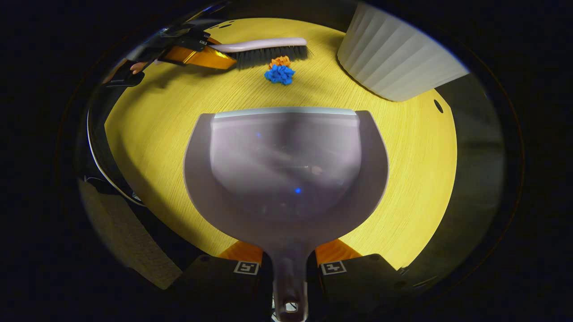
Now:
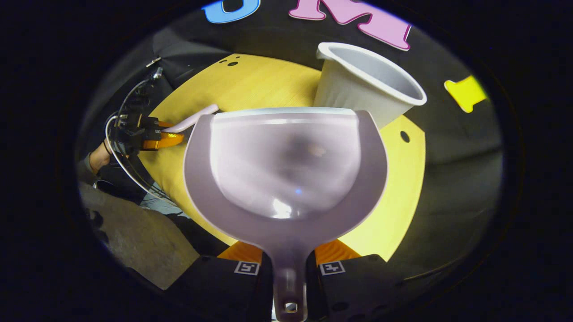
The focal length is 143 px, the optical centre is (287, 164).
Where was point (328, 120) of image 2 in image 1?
moved
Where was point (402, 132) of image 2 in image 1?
[435, 101]
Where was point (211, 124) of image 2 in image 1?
moved
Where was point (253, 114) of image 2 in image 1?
moved
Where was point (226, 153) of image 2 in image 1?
moved
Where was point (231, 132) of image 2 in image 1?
moved
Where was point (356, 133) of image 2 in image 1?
moved
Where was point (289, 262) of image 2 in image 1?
on the gripper
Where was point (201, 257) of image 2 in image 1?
on the gripper
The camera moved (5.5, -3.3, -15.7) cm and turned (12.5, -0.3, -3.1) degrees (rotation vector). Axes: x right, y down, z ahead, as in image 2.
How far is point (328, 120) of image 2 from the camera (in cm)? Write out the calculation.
Same point in image 1: it moved, so can't triangulate
Depth ≈ 15.6 cm
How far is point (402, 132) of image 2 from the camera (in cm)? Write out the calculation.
Same point in image 1: (435, 101)
Lens distortion: too large to triangulate
Depth ≈ 40.7 cm
